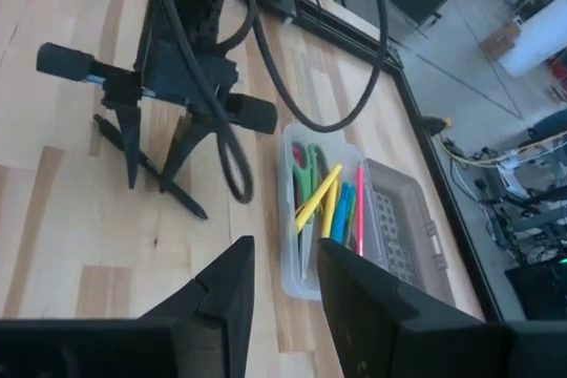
Suppose you drive the end effector forward by 100mm. Would you still come up short of the black pen?
Options: No | Yes
Answer: Yes
Left of the end effector or right of it, where's the black pen?
Options: left | right
Answer: left
How far should the hand move laterally to line up with the yellow marker at 311,205?
Options: 51mm right | 51mm left
Answer: 51mm right
